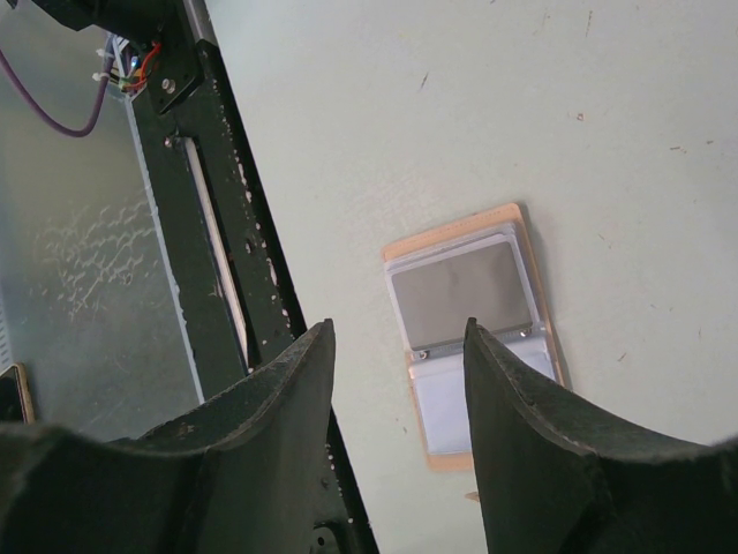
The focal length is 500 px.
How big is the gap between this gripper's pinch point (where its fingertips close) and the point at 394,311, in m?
0.192

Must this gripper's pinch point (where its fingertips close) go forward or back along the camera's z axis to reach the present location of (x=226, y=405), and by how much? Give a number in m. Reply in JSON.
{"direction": "back", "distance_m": 0.062}

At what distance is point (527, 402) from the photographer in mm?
87

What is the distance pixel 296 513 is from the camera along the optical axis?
0.096 m

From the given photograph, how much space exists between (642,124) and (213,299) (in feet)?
1.199

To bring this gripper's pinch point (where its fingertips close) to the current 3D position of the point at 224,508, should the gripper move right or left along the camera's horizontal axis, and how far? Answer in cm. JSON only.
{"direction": "left", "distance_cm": 2.5}

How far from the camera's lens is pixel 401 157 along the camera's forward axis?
361 millimetres

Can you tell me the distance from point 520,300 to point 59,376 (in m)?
0.559

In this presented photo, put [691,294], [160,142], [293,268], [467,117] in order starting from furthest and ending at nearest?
[160,142]
[293,268]
[467,117]
[691,294]

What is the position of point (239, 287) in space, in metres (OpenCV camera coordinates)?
(-0.114, 0.010, 0.449)

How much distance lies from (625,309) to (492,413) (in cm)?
21.0

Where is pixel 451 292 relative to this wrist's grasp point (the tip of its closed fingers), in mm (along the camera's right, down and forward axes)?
(44, -7, 168)

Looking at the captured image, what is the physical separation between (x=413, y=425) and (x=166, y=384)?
10.56 inches

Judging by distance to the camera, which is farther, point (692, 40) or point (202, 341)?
point (202, 341)

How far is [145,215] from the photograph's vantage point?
1.721 feet

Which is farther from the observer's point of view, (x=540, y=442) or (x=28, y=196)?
(x=28, y=196)

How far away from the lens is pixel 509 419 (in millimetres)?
87

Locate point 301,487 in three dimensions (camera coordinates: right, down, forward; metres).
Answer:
(-0.013, 0.042, 0.100)

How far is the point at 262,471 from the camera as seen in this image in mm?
72

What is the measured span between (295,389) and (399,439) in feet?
0.903

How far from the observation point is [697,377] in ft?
0.826

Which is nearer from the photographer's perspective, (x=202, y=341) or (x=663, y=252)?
(x=663, y=252)

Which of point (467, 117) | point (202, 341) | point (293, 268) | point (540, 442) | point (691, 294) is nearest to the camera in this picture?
point (540, 442)

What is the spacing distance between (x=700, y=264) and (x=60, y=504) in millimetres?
296

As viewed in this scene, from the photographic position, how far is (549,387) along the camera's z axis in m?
0.095

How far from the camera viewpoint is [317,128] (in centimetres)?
40.8

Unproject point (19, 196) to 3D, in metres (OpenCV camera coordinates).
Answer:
(-0.462, -0.106, 0.686)
